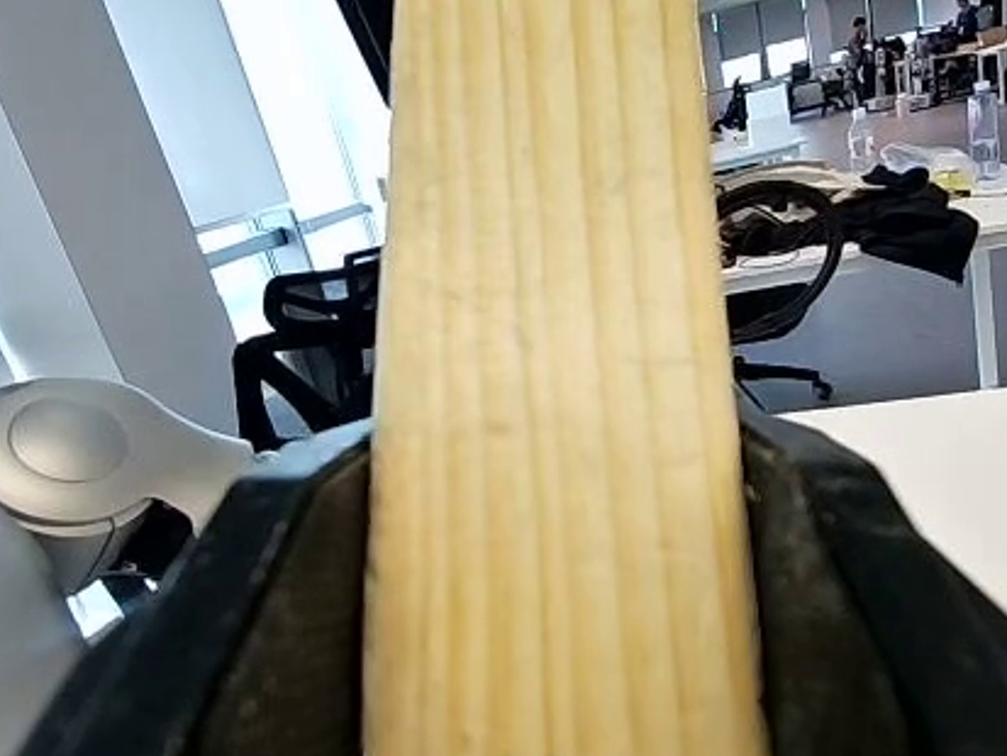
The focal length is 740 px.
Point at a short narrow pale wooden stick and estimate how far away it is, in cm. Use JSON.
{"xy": [562, 691], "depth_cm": 7.3}
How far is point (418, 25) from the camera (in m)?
0.093
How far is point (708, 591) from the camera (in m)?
0.073
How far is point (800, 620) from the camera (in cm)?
6.7
